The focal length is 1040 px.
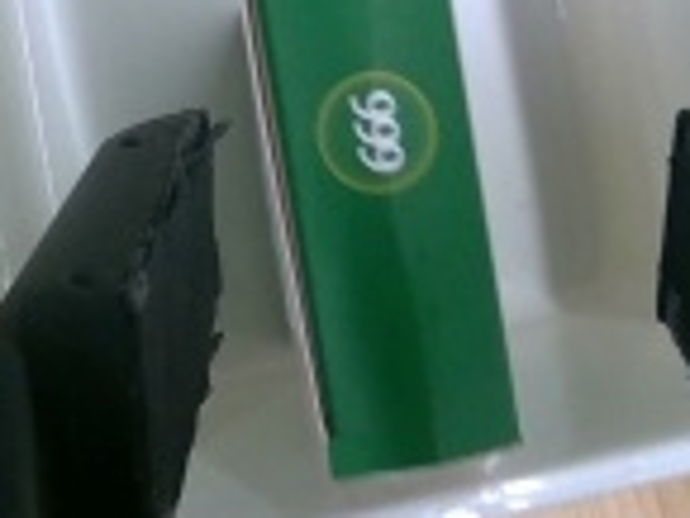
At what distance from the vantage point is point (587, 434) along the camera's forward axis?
17.2 centimetres

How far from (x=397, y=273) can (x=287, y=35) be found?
3.5 centimetres

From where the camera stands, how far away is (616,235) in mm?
287

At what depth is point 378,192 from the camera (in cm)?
13.7

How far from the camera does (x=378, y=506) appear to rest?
16.2 cm

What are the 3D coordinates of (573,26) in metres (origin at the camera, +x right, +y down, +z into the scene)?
(0.064, -0.065, 0.283)

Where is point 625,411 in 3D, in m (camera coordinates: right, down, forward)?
(0.047, 0.025, 0.176)

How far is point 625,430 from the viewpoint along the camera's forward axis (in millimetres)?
171

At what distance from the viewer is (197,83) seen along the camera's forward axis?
0.907 feet

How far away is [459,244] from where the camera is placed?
0.139 metres

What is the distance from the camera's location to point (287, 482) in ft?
0.559

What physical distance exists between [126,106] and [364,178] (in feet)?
0.504

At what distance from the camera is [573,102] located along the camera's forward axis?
0.286m

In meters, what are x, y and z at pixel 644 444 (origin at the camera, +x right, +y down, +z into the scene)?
(0.047, 0.029, 0.167)

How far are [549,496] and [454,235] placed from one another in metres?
0.050
